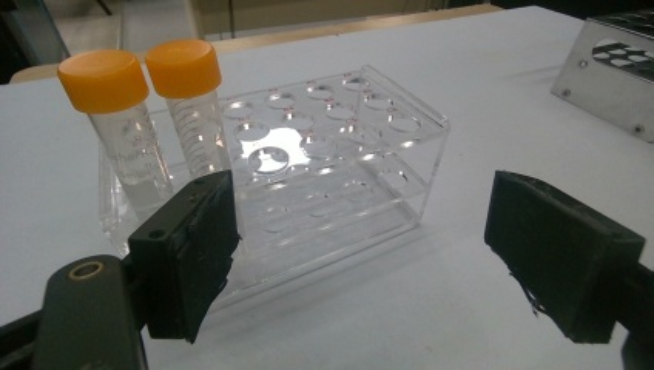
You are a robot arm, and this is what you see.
<question>depth from camera for the spot at pixel column 42, row 208</question>
<answer>22 centimeters</answer>
<question>depth from camera for the spot at pixel column 461, row 23</question>
<answer>51 centimeters</answer>
<question>depth from camera for the spot at pixel column 209, row 57</question>
<answer>10 centimeters</answer>
